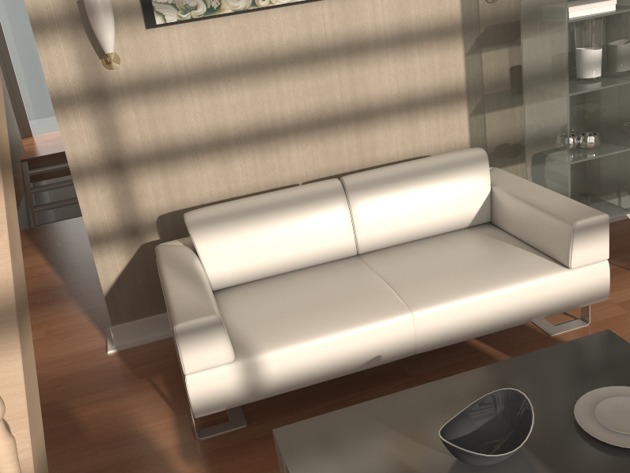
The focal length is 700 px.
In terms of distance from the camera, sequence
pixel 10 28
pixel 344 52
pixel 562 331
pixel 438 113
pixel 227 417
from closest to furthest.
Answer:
pixel 227 417 < pixel 562 331 < pixel 344 52 < pixel 438 113 < pixel 10 28

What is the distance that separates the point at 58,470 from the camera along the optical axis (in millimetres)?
2712

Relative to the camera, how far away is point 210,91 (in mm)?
3309

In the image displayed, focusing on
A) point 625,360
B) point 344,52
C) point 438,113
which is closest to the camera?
point 625,360

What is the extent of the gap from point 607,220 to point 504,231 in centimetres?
55

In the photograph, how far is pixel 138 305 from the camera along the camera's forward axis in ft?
11.6

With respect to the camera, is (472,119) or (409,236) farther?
(472,119)

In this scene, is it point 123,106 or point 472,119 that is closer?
point 123,106

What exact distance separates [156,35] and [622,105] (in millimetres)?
2205

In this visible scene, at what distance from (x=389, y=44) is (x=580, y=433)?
214cm

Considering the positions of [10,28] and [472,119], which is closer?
[472,119]

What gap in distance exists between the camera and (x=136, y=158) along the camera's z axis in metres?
3.31

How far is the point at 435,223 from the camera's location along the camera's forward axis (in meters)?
3.30

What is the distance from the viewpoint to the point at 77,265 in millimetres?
4740

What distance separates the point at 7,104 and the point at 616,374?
25.6 ft

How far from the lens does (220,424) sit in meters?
2.84

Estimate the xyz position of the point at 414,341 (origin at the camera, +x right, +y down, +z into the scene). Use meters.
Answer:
(0.39, 0.40, 2.73)

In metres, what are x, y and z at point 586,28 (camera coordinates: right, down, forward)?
(1.26, -0.97, 3.25)

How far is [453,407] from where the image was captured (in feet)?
7.36

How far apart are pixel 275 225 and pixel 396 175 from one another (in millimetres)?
614

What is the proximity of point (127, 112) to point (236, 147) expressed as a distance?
538 mm

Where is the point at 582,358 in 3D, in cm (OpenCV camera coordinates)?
(91, 41, 240)

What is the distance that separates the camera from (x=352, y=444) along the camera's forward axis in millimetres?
2145
